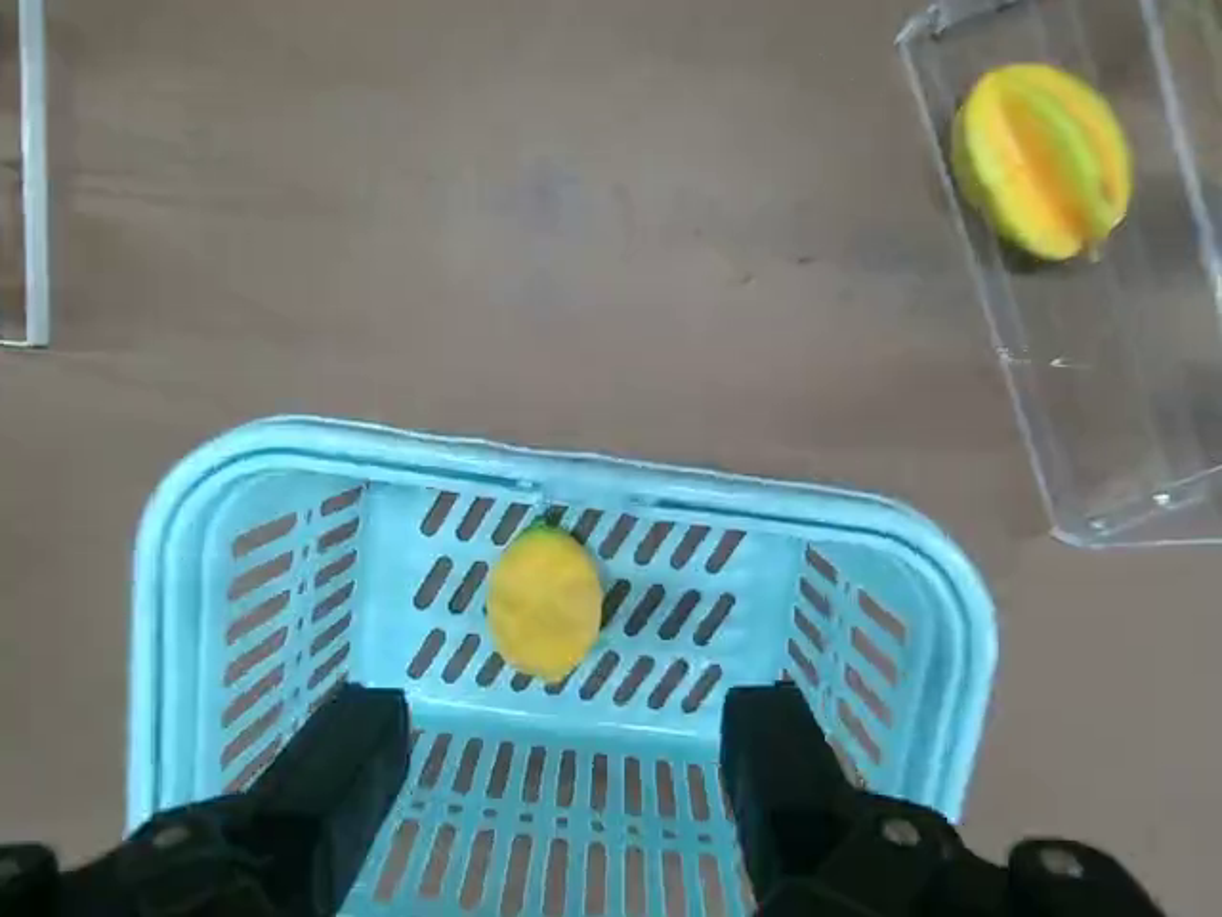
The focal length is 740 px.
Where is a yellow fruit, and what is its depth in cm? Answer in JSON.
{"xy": [547, 600], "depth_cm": 39.9}
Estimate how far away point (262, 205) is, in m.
0.420
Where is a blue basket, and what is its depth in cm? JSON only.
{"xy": [573, 469], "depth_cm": 26.5}
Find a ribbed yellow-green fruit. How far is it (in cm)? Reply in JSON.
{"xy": [1041, 157], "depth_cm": 36.0}
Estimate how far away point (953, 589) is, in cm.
27.3
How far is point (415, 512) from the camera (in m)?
0.446
